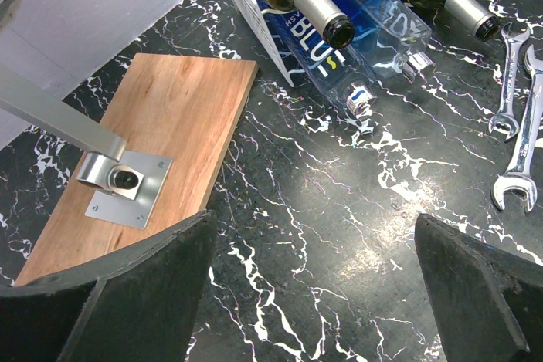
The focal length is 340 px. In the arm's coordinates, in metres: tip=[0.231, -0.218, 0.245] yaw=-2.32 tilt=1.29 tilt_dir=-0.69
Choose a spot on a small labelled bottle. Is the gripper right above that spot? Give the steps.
Small labelled bottle: at (329, 20)
Where the gripper would land: (358, 280)
Error right in the picture: about -0.003 m
Error up in the picture: about 0.202 m
Picture right, in the arm's axes = (cos(yaw), sin(yaw)) = (cos(-2.32), sin(-2.32)) = (-0.681, -0.732)
Picture up, in the arm's axes = (-sin(yaw), cos(yaw)) = (0.732, -0.681)
Move = error right * picture right + error up * picture up = -0.003 * (-0.681, -0.732) + 0.202 * (0.732, -0.681) = (0.150, -0.135) m
New position = tip + move = (0.231, -0.218) + (0.150, -0.135) = (0.381, -0.353) m
Distance to move = sqrt(0.150^2 + (-0.135)^2) = 0.202 m
Lined up (within 0.02 m)? 0.202 >= 0.02, so no
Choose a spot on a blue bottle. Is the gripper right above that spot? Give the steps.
Blue bottle: at (392, 33)
Where the gripper would land: (358, 280)
Error right in the picture: about 0.058 m
Error up in the picture: about 0.266 m
Picture right, in the arm's axes = (cos(yaw), sin(yaw)) = (cos(-2.32), sin(-2.32)) = (-0.681, -0.732)
Picture up, in the arm's axes = (-sin(yaw), cos(yaw)) = (0.732, -0.681)
Move = error right * picture right + error up * picture up = 0.058 * (-0.681, -0.732) + 0.266 * (0.732, -0.681) = (0.155, -0.224) m
New position = tip + move = (0.231, -0.218) + (0.155, -0.224) = (0.386, -0.442) m
Distance to move = sqrt(0.155^2 + (-0.224)^2) = 0.272 m
Lined up (within 0.02 m)? 0.272 >= 0.02, so no
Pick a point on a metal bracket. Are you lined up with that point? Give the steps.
Metal bracket: at (110, 208)
Where the gripper would land: (358, 280)
Error right in the picture: about -0.319 m
Error up in the picture: about 0.094 m
Picture right, in the arm's axes = (cos(yaw), sin(yaw)) = (cos(-2.32), sin(-2.32)) = (-0.681, -0.732)
Picture up, in the arm's axes = (-sin(yaw), cos(yaw)) = (0.732, -0.681)
Move = error right * picture right + error up * picture up = -0.319 * (-0.681, -0.732) + 0.094 * (0.732, -0.681) = (0.286, 0.169) m
New position = tip + move = (0.231, -0.218) + (0.286, 0.169) = (0.517, -0.049) m
Distance to move = sqrt(0.286^2 + 0.169^2) = 0.332 m
Lined up (within 0.02 m)? 0.332 >= 0.02, so no
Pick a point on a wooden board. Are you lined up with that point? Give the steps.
Wooden board: at (177, 105)
Where the gripper would land: (358, 280)
Error right in the picture: about -0.249 m
Error up in the picture: about 0.247 m
Picture right, in the arm's axes = (cos(yaw), sin(yaw)) = (cos(-2.32), sin(-2.32)) = (-0.681, -0.732)
Picture up, in the arm's axes = (-sin(yaw), cos(yaw)) = (0.732, -0.681)
Move = error right * picture right + error up * picture up = -0.249 * (-0.681, -0.732) + 0.247 * (0.732, -0.681) = (0.350, 0.014) m
New position = tip + move = (0.231, -0.218) + (0.350, 0.014) = (0.581, -0.204) m
Distance to move = sqrt(0.350^2 + 0.014^2) = 0.350 m
Lined up (within 0.02 m)? 0.350 >= 0.02, so no
